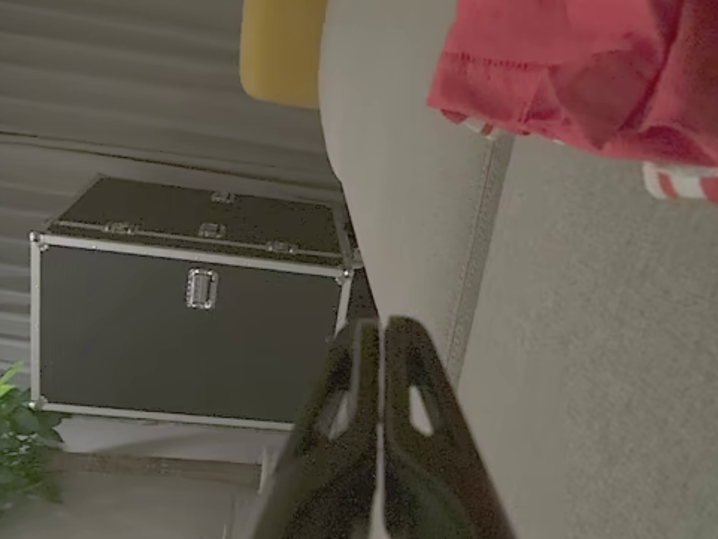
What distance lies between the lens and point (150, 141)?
3679mm

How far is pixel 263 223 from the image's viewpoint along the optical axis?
318.1cm

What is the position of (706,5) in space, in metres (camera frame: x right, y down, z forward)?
(0.067, -0.051, 0.141)

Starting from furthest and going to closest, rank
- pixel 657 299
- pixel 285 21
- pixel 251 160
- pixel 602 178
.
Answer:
pixel 251 160 > pixel 285 21 > pixel 602 178 > pixel 657 299

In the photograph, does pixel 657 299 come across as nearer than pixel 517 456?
Yes

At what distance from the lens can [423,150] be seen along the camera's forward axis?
684 millimetres

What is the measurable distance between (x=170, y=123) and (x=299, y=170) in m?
0.668

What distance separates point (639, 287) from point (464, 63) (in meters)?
0.088

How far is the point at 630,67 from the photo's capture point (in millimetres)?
148

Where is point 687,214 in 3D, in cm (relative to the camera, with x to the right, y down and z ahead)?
(9.4, -1.6, 20.9)

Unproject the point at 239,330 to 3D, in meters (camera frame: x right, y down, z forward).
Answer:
(-0.459, 0.236, 2.842)

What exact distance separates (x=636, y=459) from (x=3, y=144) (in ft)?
12.904

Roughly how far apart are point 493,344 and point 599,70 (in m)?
0.236

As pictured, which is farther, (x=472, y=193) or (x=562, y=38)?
(x=472, y=193)

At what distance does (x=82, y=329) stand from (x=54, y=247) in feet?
1.089

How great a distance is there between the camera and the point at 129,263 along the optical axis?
2.714 metres

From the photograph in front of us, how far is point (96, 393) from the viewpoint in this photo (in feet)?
9.456

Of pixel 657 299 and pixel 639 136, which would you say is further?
pixel 657 299

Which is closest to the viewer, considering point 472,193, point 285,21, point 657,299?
point 657,299

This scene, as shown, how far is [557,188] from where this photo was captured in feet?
1.016

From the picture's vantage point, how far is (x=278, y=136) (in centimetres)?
370.3

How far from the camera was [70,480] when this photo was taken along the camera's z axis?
12.075ft

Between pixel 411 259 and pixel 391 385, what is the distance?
619 millimetres
